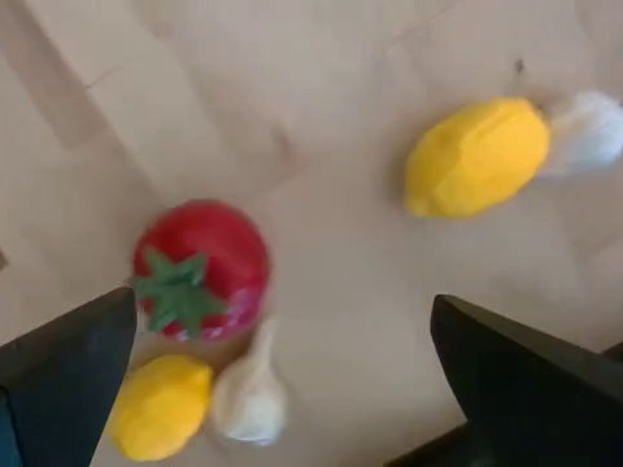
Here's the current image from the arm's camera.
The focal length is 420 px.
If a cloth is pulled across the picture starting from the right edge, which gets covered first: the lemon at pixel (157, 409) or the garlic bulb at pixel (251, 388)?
The garlic bulb.

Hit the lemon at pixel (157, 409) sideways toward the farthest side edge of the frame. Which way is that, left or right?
Right.

